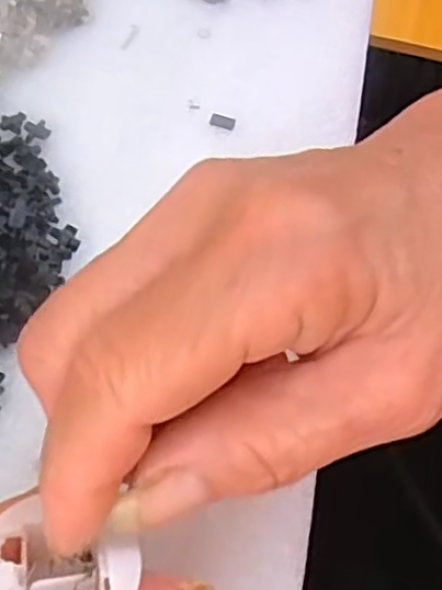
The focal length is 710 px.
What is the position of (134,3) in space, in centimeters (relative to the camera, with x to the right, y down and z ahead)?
(-4.1, -13.6, 31.5)

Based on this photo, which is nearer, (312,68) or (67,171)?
(67,171)

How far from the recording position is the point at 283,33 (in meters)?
0.32

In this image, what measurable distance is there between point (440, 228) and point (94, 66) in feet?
0.64

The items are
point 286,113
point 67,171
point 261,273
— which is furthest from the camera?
point 286,113

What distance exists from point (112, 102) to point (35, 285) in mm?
93

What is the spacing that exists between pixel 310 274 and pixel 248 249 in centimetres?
1.2

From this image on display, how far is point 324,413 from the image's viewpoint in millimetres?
146

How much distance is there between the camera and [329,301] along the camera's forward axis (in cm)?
13.1

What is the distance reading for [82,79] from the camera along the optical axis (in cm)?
28.9

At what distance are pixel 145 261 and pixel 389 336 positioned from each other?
2.00 inches

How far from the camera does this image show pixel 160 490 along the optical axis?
151 mm

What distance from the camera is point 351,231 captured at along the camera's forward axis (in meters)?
0.13

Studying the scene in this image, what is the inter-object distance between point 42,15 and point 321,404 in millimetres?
234

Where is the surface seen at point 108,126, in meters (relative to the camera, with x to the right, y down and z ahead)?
(-0.046, -0.068, 0.280)

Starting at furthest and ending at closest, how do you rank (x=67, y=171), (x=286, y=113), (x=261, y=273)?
(x=286, y=113) → (x=67, y=171) → (x=261, y=273)

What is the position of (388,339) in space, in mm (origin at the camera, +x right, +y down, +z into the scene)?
(33, 8, 142)

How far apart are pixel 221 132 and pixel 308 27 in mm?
81

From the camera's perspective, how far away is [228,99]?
29.2 centimetres

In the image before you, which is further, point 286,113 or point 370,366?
point 286,113

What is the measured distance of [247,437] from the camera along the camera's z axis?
0.15 meters

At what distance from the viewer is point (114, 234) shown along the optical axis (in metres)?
0.25
